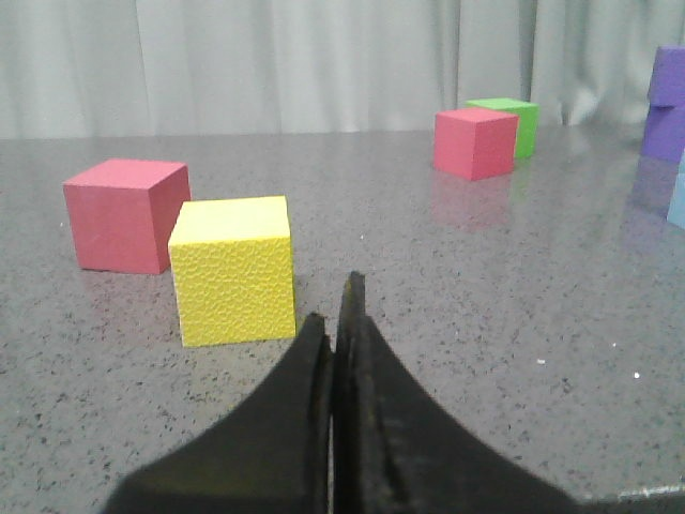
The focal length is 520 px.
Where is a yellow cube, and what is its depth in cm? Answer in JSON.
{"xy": [232, 269], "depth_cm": 26.4}
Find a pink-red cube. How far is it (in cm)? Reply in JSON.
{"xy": [122, 215], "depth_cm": 34.5}
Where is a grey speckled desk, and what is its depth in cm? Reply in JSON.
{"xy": [515, 310], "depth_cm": 31.0}
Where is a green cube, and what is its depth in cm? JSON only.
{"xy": [526, 131], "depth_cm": 61.2}
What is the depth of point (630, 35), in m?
0.767
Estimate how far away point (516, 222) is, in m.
0.438
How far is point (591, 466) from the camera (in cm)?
20.4
